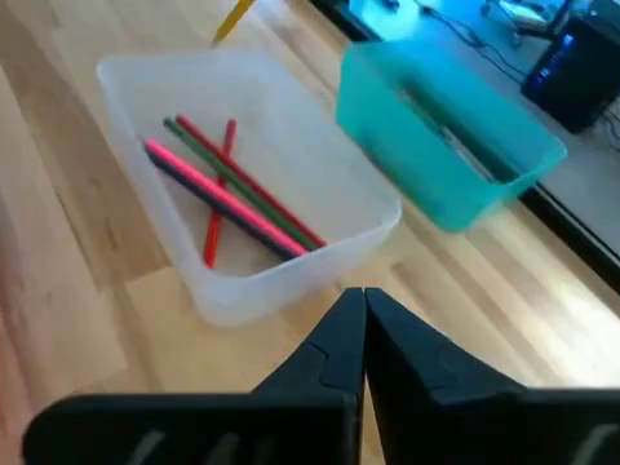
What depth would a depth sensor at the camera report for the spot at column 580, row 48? 2.40 m or so.
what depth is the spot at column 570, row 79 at It's roughly 2.50 m from the lens.
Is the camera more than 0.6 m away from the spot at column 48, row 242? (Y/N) N
